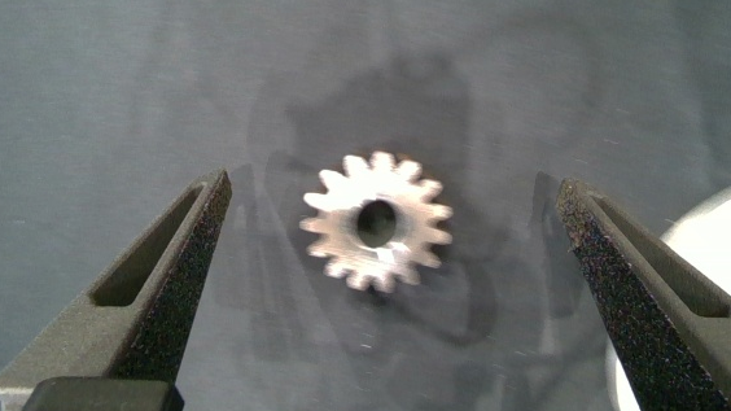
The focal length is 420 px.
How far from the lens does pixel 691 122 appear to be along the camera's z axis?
143 mm

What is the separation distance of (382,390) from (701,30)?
167mm

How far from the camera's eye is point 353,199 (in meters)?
0.13

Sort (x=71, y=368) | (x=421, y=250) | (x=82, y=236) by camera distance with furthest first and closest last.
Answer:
(x=82, y=236) → (x=421, y=250) → (x=71, y=368)

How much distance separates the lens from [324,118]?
14.3 centimetres

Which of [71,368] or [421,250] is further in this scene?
[421,250]

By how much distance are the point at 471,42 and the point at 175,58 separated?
0.10 metres

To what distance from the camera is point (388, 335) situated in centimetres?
15.9

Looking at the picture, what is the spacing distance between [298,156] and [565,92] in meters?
0.09

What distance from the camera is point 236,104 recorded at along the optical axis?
0.465 feet

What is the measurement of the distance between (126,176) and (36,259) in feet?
0.16

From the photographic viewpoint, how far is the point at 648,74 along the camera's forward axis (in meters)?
0.14

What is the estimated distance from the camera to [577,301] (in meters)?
0.15

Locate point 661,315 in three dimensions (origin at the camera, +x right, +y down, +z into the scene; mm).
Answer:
(56, 21, 79)

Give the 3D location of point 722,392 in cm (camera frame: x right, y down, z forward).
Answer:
(5.5, 2.9, 6.6)

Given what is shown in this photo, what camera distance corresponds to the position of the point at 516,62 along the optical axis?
0.14 metres

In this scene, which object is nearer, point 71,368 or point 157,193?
point 71,368

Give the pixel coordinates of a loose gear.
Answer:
(376, 221)
